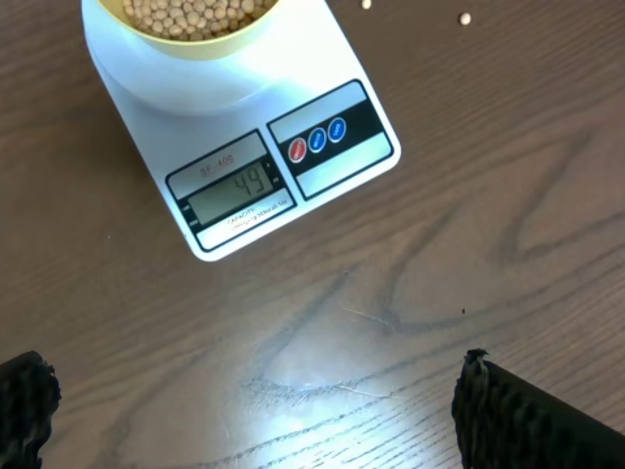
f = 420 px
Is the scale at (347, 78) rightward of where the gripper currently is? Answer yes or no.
yes
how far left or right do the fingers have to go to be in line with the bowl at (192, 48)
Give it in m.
It's 0.035 m left.
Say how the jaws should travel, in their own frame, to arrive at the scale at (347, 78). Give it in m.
Move the gripper 0.056 m right, 0.043 m up and 0.217 m forward.
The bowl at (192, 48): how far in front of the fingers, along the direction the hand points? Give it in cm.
16.8 cm from the fingertips.
